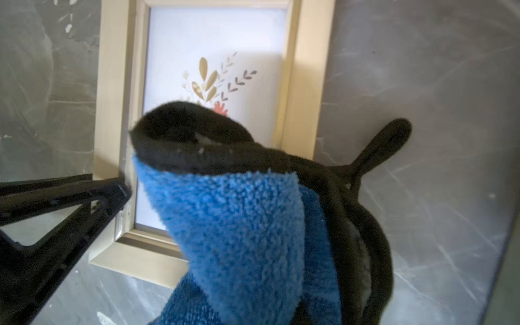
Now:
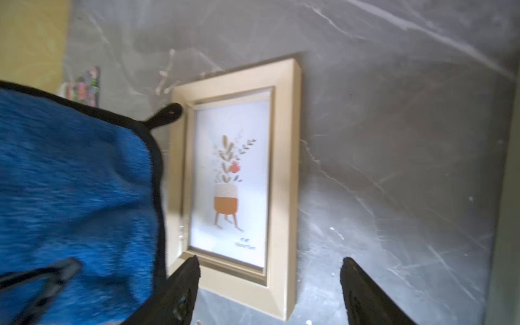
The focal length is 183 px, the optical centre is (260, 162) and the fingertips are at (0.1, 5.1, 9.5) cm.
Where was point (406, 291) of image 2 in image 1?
[408, 295]
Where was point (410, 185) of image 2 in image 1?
[430, 176]
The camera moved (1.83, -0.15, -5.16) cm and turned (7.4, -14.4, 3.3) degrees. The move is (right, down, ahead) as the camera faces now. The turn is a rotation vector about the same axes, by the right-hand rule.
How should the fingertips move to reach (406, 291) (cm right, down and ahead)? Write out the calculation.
In image 1: (408, 295)
Lens distortion: small
With the camera's turn undone = (408, 295) rotated by (-7.4, 14.4, -3.3) degrees = (553, 377)
Disparity in x = 553 - 406 = 147 px
Pixels from centre = 553 - 260 = 293 px
Depth = (focal length * move right - pixels from centre * move ahead) / disparity = (183 * 1.83 - 293 * (-5.16)) / 147 = (334.89 - (-1511.88)) / 147 = 1846.77 / 147 = 12.6 cm
Right of the camera ~ 10.1 cm
Down from the camera ~ 8.4 cm
Offset = (right, down, depth) - fingertips = (10.1, 8.4, 12.6) - (0.1, 5.1, 9.5) = (10.0, 3.3, 3.1) cm
Would closing now pinch that exact spot? no
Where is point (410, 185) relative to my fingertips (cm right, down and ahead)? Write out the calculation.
In image 1: (430, 176)
Lens distortion: small
With the camera's turn undone = (430, 176) rotated by (-7.4, 14.4, -3.3) degrees = (552, 194)
Disparity in x = 552 - 410 = 142 px
Pixels from centre = 552 - 260 = 292 px
Depth = (focal length * move right - pixels from centre * move ahead) / disparity = (183 * 1.83 - 292 * (-5.16)) / 142 = (334.89 - (-1506.72)) / 142 = 1841.61 / 142 = 13.0 cm
Right of the camera = (x - centre x) * depth / focal length = (410 - 260) * 13.0 / 183 = 10.7 cm
Down from the camera = (y - centre y) * depth / focal length = (185 - 162) * 13.0 / 183 = 1.6 cm
Offset = (right, down, depth) - fingertips = (10.7, 1.6, 13.0) - (0.1, 5.1, 9.5) = (10.6, -3.5, 3.5) cm
Would closing now pinch that exact spot? no
